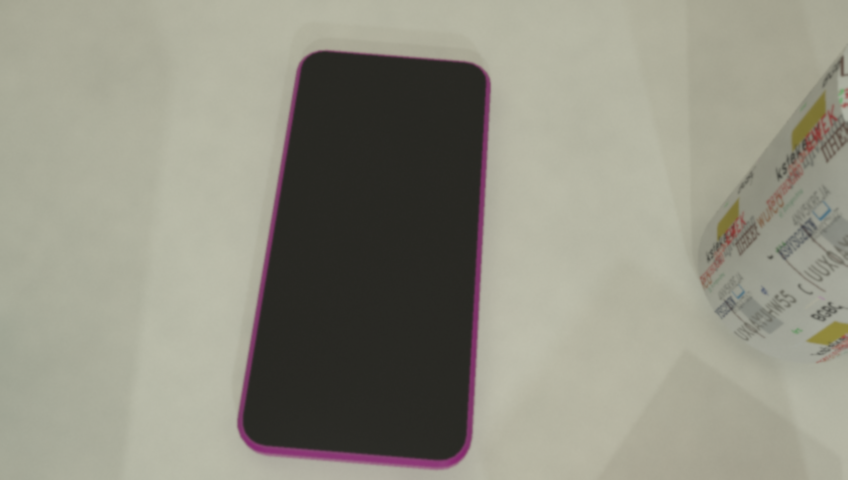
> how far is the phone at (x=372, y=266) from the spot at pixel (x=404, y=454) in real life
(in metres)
0.066m.
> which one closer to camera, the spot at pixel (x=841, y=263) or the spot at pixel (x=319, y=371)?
The spot at pixel (x=841, y=263).
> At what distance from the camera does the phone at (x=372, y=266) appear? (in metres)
0.296m.
